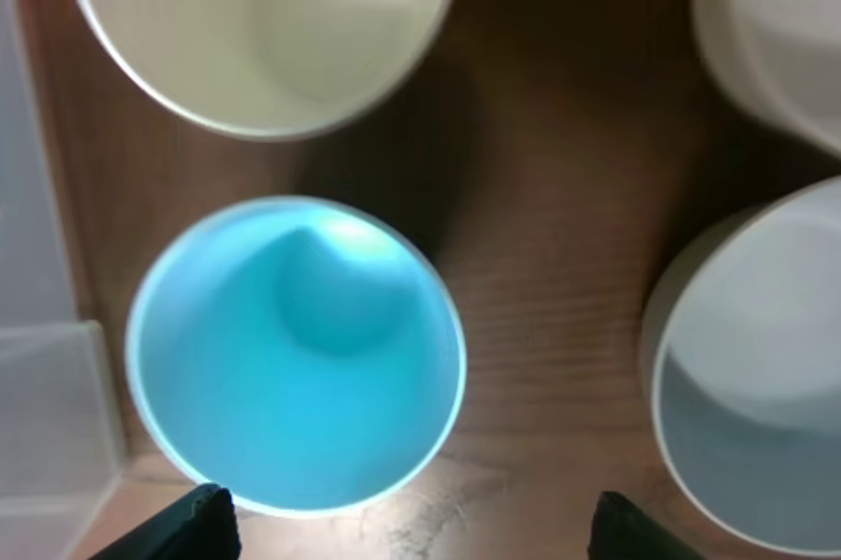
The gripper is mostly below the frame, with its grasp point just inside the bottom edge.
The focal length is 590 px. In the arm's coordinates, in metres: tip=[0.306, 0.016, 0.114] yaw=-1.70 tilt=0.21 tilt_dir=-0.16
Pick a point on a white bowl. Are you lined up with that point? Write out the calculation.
White bowl: pixel (818, 313)
Spot straight below the gripper: (404, 409)
Offset right in the picture ~ 0.149 m
Offset up in the picture ~ 0.013 m
Picture right, in the arm's axes = (cos(yaw), sin(yaw)) = (cos(-1.70), sin(-1.70)) = (-0.129, -0.992)
Picture up, in the arm's axes = (-sin(yaw), cos(yaw)) = (0.992, -0.129)
Move = offset right * picture right + offset up * picture up = 0.149 * (-0.129, -0.992) + 0.013 * (0.992, -0.129) = (-0.006, -0.149) m
Goal = tip + move = (0.306, 0.016) + (-0.006, -0.149) = (0.300, -0.133) m
Distance to move = sqrt((-0.006)**2 + (-0.149)**2) = 0.149 m
Lined up (within 0.02 m)? 0.149 >= 0.02, so no
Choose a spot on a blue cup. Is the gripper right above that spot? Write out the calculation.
Blue cup: pixel (295, 351)
Spot straight below the gripper: (404, 409)
Offset right in the picture ~ -0.038 m
Offset up in the picture ~ 0.000 m
Picture right, in the arm's axes = (cos(yaw), sin(yaw)) = (cos(-1.70), sin(-1.70)) = (-0.129, -0.992)
Picture up, in the arm's axes = (-sin(yaw), cos(yaw)) = (0.992, -0.129)
Move = offset right * picture right + offset up * picture up = -0.038 * (-0.129, -0.992) + 0.000 * (0.992, -0.129) = (0.005, 0.038) m
Goal = tip + move = (0.306, 0.016) + (0.005, 0.038) = (0.311, 0.054) m
Distance to move = sqrt(0.005**2 + 0.038**2) = 0.038 m
Lined up (within 0.02 m)? 0.038 >= 0.02, so no
